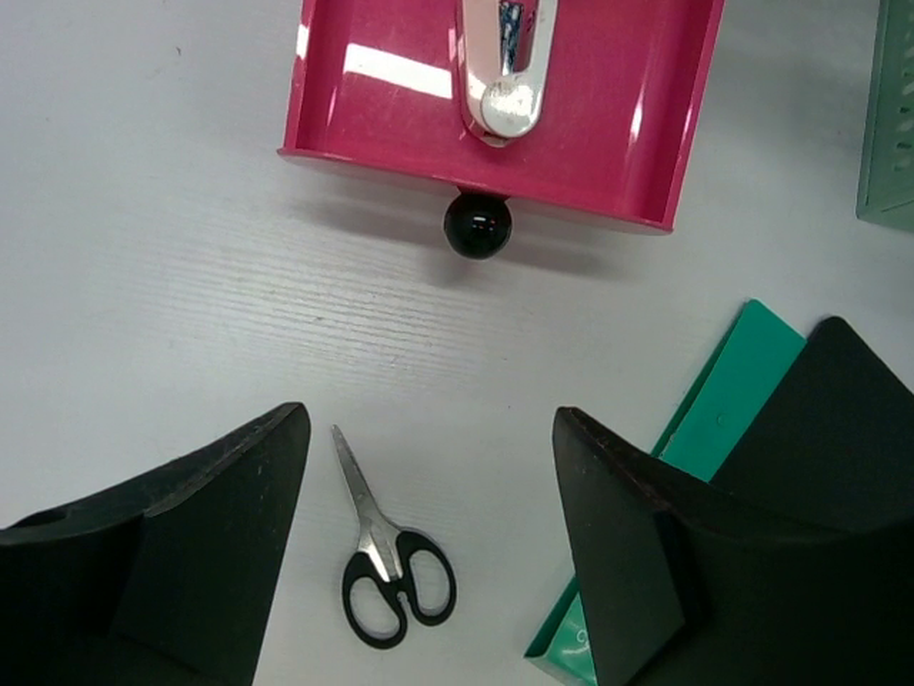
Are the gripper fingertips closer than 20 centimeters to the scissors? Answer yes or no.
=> yes
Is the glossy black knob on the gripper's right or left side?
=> right
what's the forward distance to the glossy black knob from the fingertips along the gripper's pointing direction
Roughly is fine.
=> 12 centimeters
